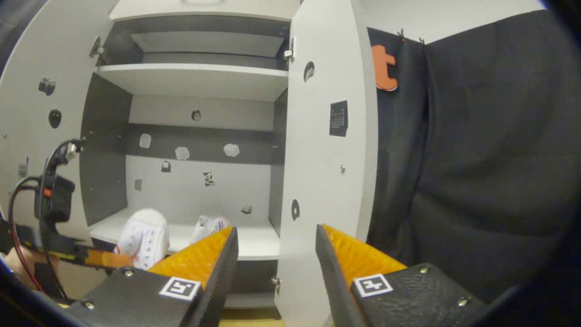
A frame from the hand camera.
(1) What's the distance to the point at (333, 47) from the camera position? A rough figure will do.
Solution: 20 centimetres
(2) Is the point at (395, 199) or the point at (341, 261) the nearer one?
Solution: The point at (341, 261)
(3) how far away is the point at (328, 238) from the camera in this shot
A rough figure will do.
Solution: 14 centimetres
(4) How far from the camera would you say the point at (239, 94) is? A rough figure will do.
Solution: 52 centimetres
(5) the point at (105, 55) vs the point at (401, 61), which is further away
Solution: The point at (401, 61)
(6) Tell me the distance between the point at (401, 61) and the point at (328, 238). A rough figure will do.
Solution: 113 centimetres
